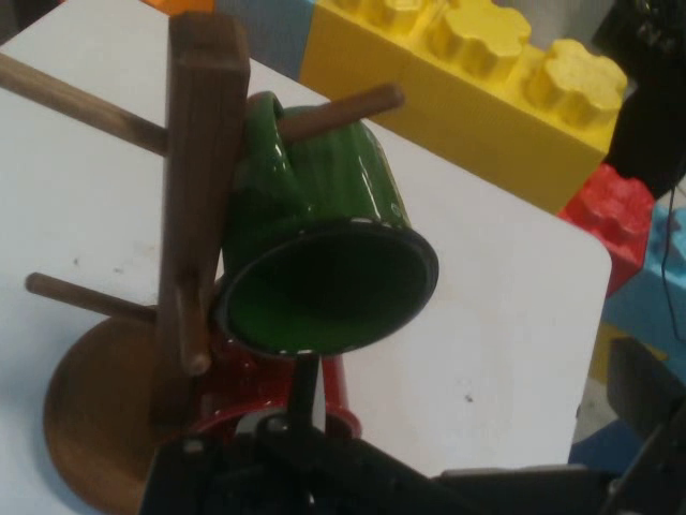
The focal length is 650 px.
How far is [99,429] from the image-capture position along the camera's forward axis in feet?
1.308

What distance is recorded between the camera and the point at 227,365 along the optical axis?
12.84 inches

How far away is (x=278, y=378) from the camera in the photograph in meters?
0.326

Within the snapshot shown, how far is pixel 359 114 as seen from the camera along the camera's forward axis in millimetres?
216

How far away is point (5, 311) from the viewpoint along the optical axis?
1.448ft

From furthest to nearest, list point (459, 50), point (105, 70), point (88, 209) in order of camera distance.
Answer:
point (459, 50)
point (105, 70)
point (88, 209)

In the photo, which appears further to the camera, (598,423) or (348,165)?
(598,423)

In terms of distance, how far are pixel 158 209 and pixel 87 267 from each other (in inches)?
2.91

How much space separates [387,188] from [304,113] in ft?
0.151

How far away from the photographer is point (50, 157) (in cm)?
52.1

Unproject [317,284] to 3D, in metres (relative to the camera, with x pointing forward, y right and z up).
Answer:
(0.296, -0.012, -0.013)

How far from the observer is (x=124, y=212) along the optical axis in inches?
20.03

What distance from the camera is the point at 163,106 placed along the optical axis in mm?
581

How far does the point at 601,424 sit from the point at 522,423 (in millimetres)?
747

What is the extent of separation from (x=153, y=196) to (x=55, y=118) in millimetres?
112

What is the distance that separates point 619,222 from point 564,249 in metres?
0.423

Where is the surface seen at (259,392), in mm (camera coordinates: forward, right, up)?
(321, -42, -67)

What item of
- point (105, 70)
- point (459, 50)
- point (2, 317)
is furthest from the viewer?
point (459, 50)

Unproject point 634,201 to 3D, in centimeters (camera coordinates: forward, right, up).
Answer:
(100.6, 44.6, 8.5)

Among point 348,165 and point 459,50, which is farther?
point 459,50

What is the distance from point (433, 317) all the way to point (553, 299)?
4.68 inches

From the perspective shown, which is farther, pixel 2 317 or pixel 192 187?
pixel 2 317

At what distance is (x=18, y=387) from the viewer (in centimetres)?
41.6
